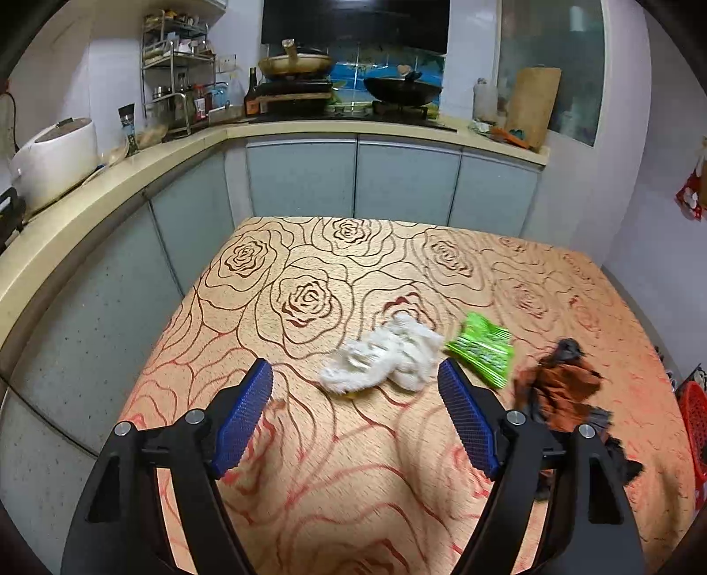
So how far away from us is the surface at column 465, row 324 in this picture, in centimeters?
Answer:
22.4 centimeters
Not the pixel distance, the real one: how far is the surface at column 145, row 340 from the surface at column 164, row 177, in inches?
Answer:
13.4 inches
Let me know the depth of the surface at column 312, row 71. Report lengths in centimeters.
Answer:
74.7 centimeters
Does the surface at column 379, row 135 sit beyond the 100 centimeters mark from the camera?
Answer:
no
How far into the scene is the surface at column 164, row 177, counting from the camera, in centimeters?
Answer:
43.9 centimeters
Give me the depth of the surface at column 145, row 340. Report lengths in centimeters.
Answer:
40.8 centimeters
